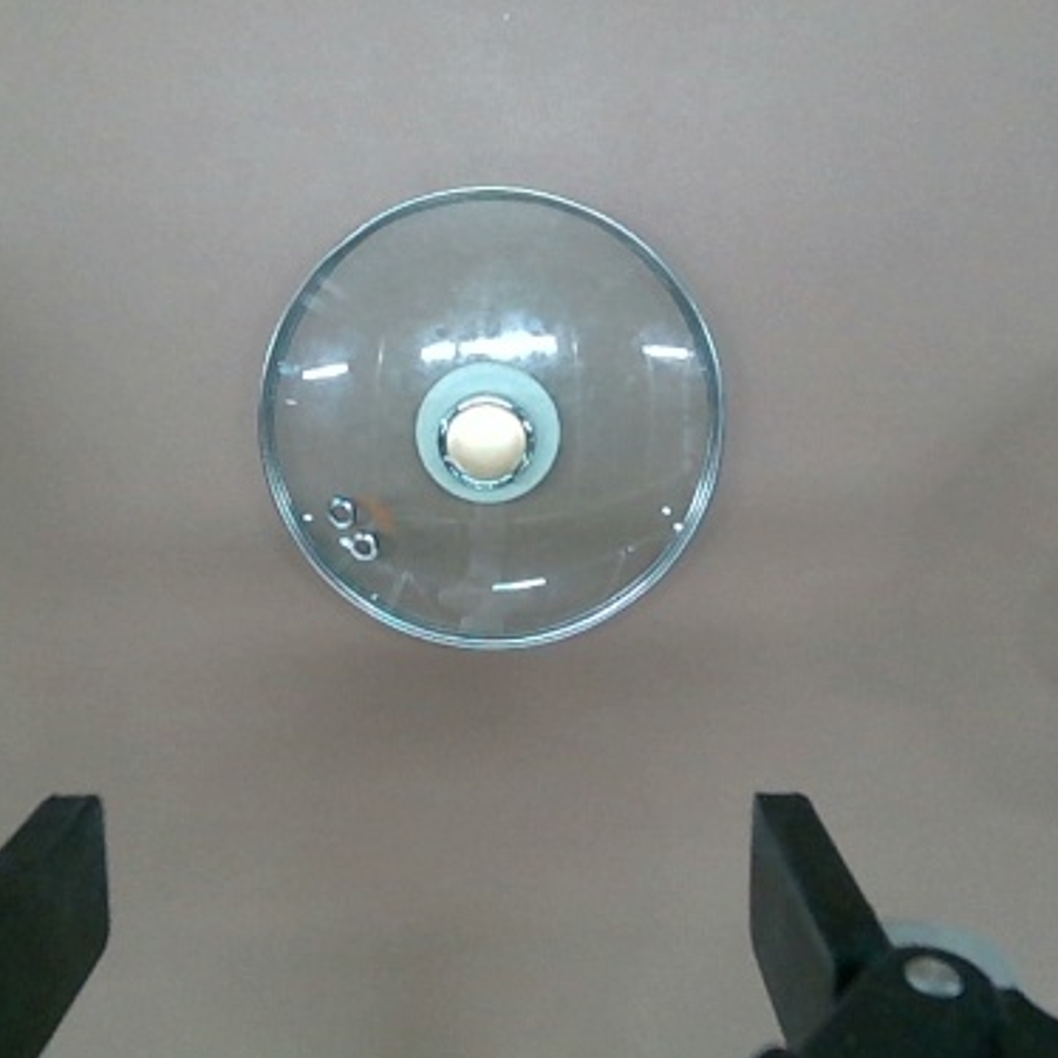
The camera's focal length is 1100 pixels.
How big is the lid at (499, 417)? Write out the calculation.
Real span ≈ 23.8 cm
Opposite edges: (261, 417), (722, 417)
Span in pixels = 722 − 261 = 461 px
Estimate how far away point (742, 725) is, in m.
0.585
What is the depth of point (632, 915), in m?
0.598
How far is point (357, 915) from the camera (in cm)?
60.0
